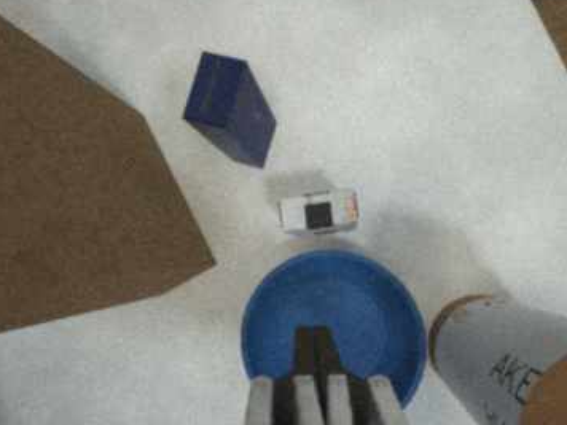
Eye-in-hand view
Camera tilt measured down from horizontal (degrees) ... 78
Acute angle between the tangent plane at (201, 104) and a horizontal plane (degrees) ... 0
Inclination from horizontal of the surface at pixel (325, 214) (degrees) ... 0
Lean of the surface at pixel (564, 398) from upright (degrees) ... 0
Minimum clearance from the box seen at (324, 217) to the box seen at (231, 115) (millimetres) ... 37
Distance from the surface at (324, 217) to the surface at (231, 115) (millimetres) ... 64
